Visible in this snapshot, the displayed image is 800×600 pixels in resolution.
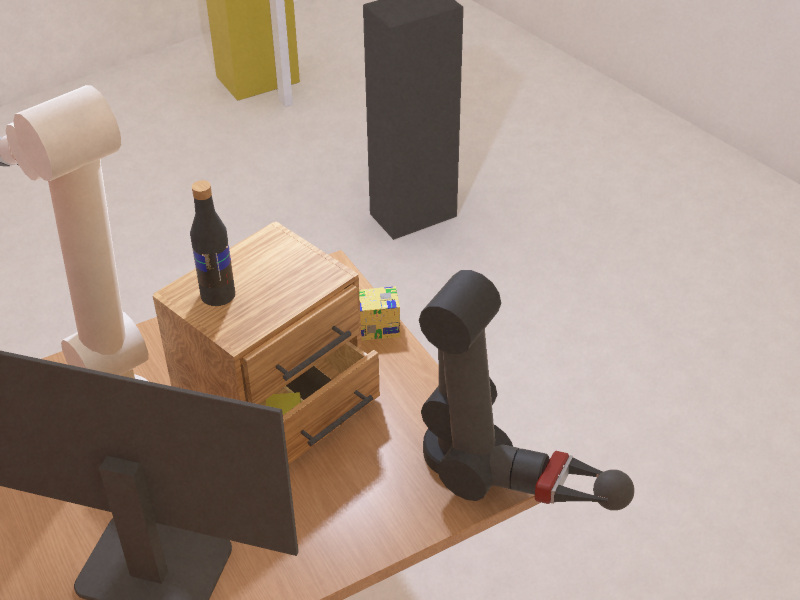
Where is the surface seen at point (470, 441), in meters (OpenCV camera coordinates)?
(0.117, 0.234, 1.874)

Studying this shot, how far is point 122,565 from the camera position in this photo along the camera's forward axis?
184.4 centimetres

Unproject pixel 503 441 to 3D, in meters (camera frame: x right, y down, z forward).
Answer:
(0.176, 0.240, 1.924)

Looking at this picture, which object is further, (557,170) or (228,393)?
(557,170)

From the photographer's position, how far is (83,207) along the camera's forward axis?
1695 millimetres

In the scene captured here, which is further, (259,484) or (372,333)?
(372,333)

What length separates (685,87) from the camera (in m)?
4.252

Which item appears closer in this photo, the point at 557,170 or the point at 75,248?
the point at 75,248

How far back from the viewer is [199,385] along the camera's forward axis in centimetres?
200.0

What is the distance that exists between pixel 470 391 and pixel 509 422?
4.552 ft

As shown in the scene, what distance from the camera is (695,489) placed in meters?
3.006

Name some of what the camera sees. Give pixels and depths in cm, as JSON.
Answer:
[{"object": "monitor", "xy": [147, 473], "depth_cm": 166.9}, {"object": "ball", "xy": [614, 489], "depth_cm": 182.4}]

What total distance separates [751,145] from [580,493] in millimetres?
2631

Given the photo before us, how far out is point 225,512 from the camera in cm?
168.0

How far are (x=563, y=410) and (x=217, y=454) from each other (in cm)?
178.5

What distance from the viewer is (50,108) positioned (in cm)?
159.0

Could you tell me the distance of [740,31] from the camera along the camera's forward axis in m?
3.934

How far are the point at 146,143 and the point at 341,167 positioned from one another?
75.4 centimetres
